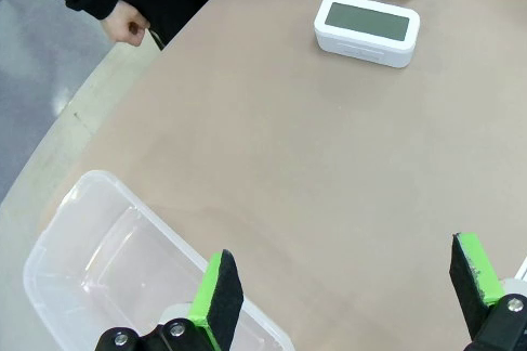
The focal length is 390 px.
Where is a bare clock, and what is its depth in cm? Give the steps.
Location: (367, 28)
Edges: (316, 18), (415, 41)
Size in pixels = √((415 - 316)² + (41 - 18)²) = 102 px
Actual size ≈ 13.5 cm
Distance = focal length · actual size / size in pixels = 390 · 13.5 / 102 = 51.6 cm
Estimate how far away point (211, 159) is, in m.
0.507
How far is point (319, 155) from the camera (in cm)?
49.7
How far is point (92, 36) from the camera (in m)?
1.738
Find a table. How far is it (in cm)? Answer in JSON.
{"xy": [269, 147], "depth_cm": 50.5}
